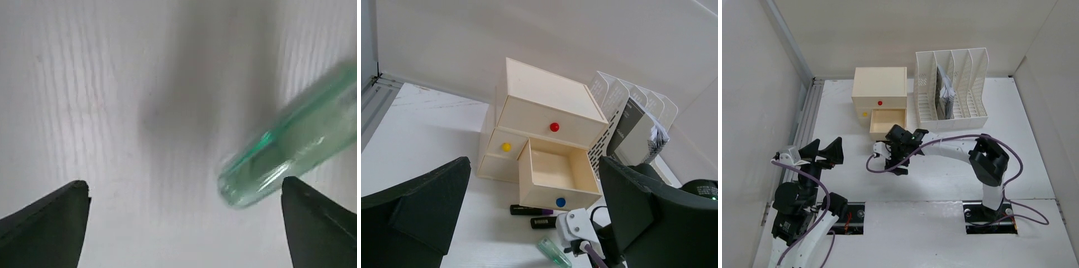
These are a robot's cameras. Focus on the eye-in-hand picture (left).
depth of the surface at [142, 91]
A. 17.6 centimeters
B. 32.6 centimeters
A
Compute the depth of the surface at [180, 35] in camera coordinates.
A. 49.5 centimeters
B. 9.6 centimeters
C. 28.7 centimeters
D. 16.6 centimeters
D
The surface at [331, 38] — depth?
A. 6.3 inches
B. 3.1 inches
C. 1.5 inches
A
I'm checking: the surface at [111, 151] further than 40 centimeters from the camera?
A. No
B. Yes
A
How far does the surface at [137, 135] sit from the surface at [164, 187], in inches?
1.1 inches.
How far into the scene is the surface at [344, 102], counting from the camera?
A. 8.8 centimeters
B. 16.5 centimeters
B
